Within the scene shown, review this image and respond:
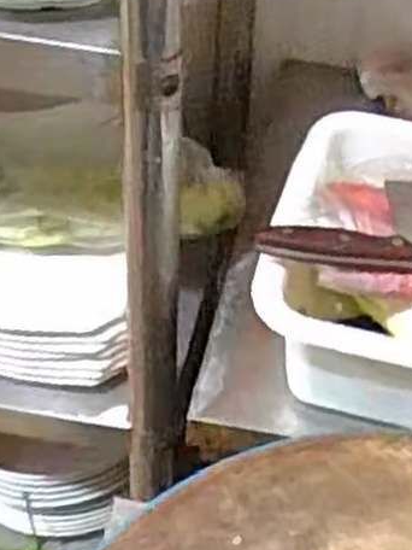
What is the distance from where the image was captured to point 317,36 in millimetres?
1138

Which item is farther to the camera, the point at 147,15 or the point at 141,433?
the point at 141,433

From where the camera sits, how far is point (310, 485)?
0.549 metres

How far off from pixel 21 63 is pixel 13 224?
29.8 centimetres

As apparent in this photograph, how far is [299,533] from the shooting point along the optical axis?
0.519m

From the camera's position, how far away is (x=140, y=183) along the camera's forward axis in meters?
0.744

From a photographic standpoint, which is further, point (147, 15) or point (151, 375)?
point (151, 375)

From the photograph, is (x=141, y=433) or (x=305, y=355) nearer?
(x=305, y=355)

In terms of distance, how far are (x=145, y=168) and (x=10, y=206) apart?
26.5 cm

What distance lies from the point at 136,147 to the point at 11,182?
11.48 inches

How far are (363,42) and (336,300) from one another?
0.493 metres

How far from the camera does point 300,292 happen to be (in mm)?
759

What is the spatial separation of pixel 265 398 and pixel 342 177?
19.2 centimetres

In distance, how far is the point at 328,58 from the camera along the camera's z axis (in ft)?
3.784

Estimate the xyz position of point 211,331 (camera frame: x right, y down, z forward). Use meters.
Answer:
(0.005, 0.046, 0.809)

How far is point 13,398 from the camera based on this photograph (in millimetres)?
984

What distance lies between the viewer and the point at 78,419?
0.969 meters

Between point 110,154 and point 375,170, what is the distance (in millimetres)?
338

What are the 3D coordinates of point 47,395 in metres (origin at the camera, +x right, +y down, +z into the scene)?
(-0.158, 0.119, 0.985)

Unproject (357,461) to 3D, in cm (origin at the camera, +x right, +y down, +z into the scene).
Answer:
(8.8, 10.7, 55.7)

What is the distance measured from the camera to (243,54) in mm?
1191
